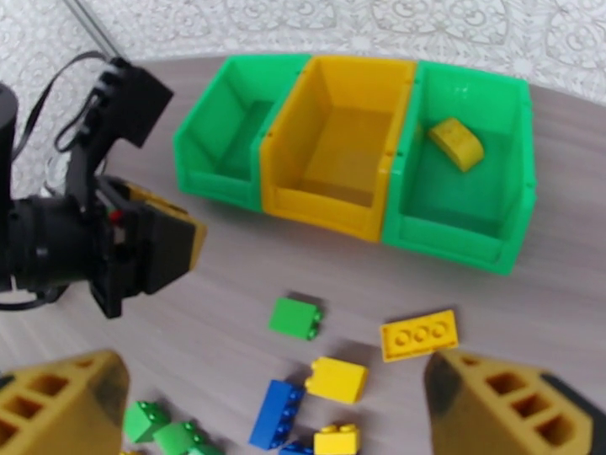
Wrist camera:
Input: Describe the move, relative to the hand, that would put the fingertips at the yellow brick near [330, 441].
Output: 36 millimeters to the right, 181 millimeters down and 53 millimeters forward
Input: my fingertips and the yellow bin near [328, 147], less than 620 millimeters apart?
Output: yes
Input: I'd like to know the vertical offset, gripper frame, from my fingers' line to the blue brick near [284, 397].
Output: 172 millimeters down
Input: How far does the TCP still need to travel forward to reach the level of the blue brick near [284, 397]?
Output: 94 millimeters
Input: In this wrist-cam shot, is the yellow lego near [424, 334] on the left or the right side of the fingers?
Output: right
